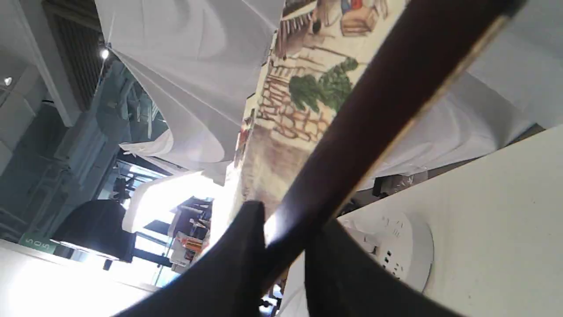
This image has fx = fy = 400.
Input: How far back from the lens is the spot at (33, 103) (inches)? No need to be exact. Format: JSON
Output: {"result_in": 200}
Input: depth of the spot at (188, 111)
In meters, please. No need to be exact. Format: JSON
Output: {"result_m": 2.43}
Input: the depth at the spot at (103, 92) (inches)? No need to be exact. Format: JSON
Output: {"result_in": 251}
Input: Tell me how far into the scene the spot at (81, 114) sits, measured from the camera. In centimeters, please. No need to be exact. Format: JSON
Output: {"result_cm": 606}
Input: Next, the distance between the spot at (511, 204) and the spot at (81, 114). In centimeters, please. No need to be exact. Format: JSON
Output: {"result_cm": 655}
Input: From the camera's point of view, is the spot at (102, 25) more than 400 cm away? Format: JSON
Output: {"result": false}
